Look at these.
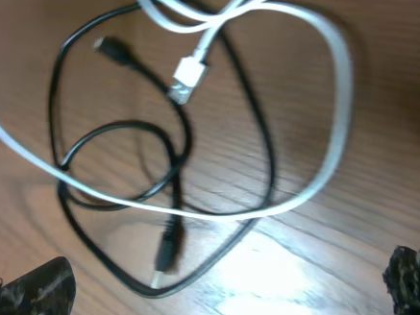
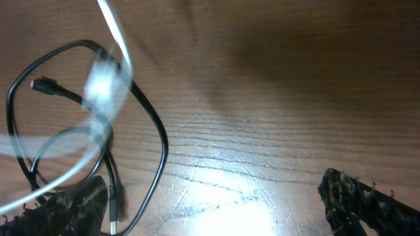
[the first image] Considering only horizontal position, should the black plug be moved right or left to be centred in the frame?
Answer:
right
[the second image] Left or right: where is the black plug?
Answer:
left
